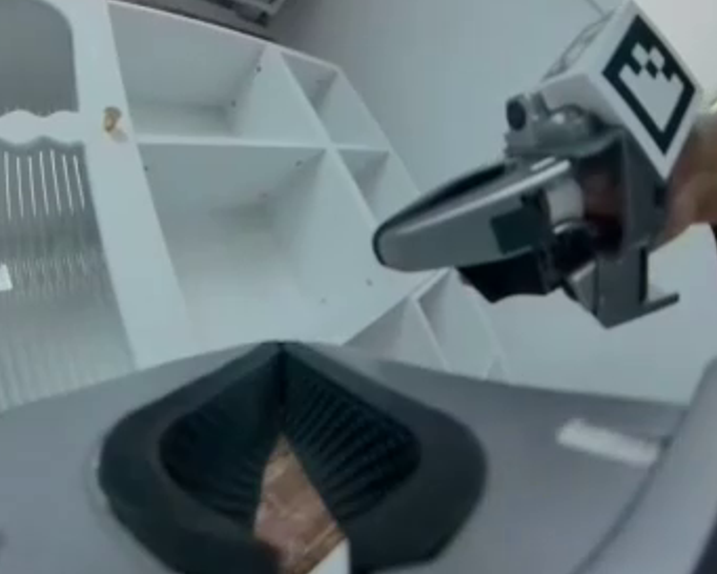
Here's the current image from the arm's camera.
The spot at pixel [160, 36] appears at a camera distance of 40.0 centimetres.
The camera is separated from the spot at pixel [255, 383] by 10.3 centimetres.
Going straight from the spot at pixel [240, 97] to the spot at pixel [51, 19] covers 50.4 centimetres.
